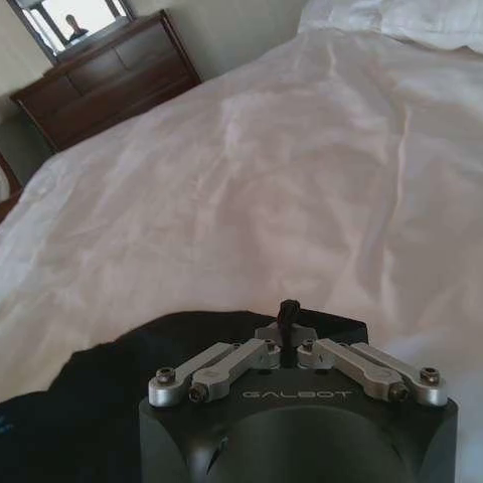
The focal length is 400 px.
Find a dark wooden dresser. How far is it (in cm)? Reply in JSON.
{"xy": [140, 67], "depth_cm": 261.6}
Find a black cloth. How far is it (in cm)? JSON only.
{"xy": [72, 432], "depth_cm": 31.7}
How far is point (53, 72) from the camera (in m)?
2.55
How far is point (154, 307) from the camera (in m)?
0.42
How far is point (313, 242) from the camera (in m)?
0.40
